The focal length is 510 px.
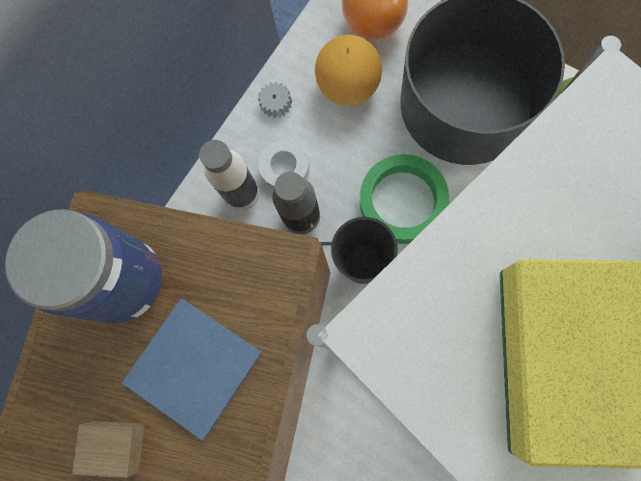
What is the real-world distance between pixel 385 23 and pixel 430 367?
45.5 cm

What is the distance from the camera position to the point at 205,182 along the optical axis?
639 mm

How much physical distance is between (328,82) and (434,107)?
14.0 cm

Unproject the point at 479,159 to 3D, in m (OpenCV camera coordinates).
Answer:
(0.189, -0.096, 0.603)

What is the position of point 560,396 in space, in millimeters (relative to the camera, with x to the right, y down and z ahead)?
(127, 83, 263)

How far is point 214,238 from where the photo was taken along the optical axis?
0.45 meters

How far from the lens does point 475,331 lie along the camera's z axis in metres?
0.31

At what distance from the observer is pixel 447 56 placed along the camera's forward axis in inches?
25.61

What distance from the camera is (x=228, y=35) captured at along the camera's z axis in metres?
0.89

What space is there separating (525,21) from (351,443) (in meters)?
0.51

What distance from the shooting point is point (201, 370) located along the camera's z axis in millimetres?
421

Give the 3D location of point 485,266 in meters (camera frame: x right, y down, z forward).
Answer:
(0.104, 0.016, 0.317)

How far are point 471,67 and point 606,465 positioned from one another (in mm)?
516

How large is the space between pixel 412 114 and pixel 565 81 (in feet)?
0.59

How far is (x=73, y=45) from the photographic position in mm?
617

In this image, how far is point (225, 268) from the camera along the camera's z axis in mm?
447

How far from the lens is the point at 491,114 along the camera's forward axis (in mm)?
629
